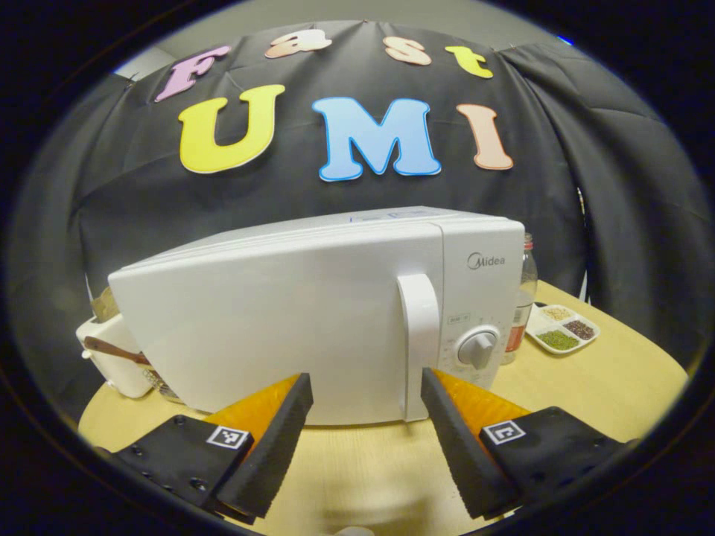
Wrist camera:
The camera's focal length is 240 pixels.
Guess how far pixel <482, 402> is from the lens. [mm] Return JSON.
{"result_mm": 88}
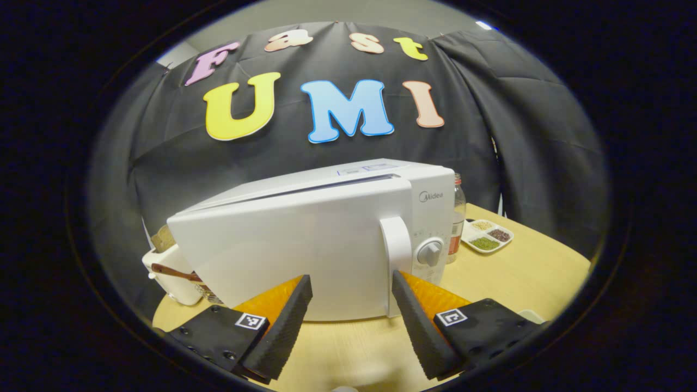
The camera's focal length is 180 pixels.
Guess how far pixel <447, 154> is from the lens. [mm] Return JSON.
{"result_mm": 735}
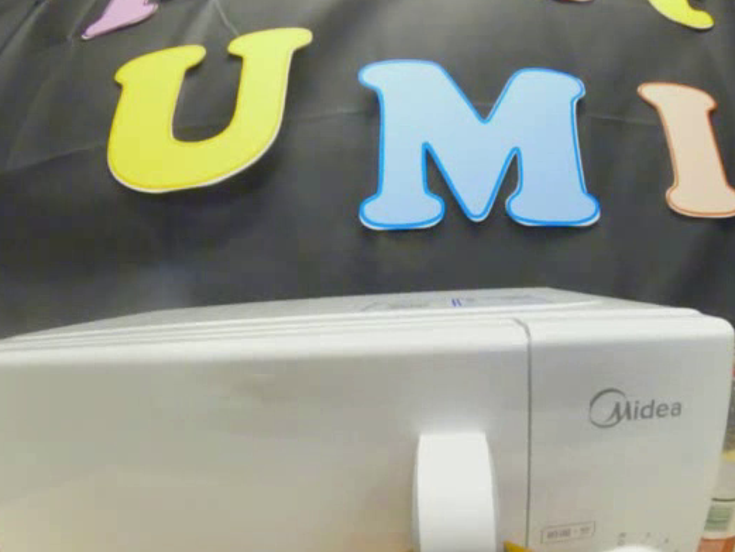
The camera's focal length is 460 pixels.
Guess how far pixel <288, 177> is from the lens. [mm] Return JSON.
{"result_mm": 630}
